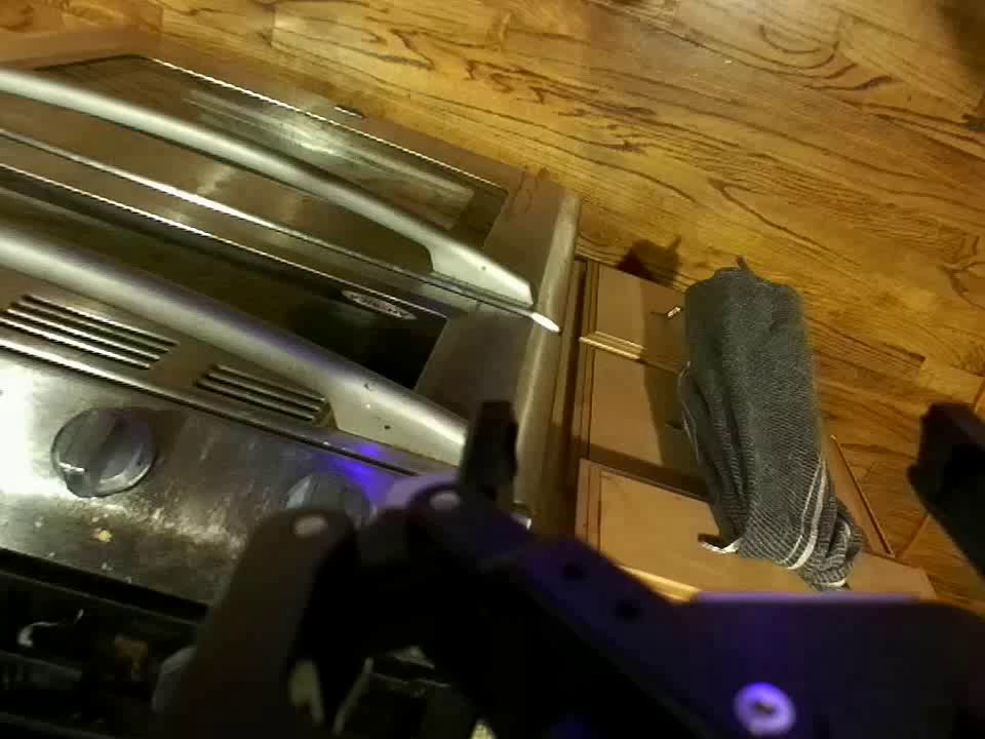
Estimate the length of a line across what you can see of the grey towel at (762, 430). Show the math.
Real size ≈ 11.8 cm
Edges: (694, 449), (819, 416)
Size in the image = √((819 - 694)² + (449 - 416)²) = 129 px
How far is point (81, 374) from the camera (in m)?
0.462
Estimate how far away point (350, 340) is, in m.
0.617
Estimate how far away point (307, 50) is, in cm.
117.9
